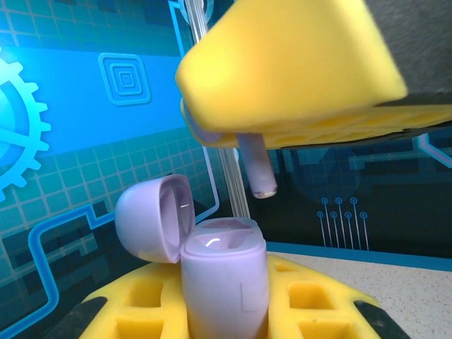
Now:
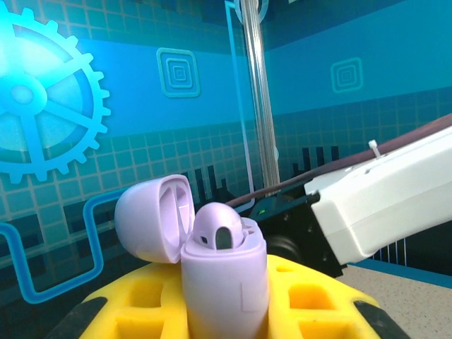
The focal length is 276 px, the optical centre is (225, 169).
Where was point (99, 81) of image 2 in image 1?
[33, 93]
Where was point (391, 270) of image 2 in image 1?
[355, 257]
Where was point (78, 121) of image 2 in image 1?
[12, 140]
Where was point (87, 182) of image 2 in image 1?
[29, 208]
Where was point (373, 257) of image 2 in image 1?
[337, 245]
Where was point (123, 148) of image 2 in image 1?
[69, 165]
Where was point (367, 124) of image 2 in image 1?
hidden
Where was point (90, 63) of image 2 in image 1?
[19, 74]
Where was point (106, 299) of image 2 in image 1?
on the gripper
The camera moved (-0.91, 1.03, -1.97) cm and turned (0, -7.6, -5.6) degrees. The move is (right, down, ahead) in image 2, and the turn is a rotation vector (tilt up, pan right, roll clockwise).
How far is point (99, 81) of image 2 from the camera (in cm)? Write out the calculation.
Match in image 1: (33, 93)
Lens distortion: small
Corrected for the turn = (33, 93) rotated by (0, 7.6, 5.6) degrees = (90, 83)
Disparity in x = 90 − 99 = -9 px, too small to triangulate
Depth ≈ 53.5 cm
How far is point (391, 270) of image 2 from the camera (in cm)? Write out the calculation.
Match in image 1: (355, 257)
Lens distortion: small
Corrected for the turn = (355, 257) rotated by (0, 7.6, 5.6) degrees = (393, 279)
Disparity in y = 279 − 270 = 9 px, too small to triangulate
Depth ≈ 66.0 cm
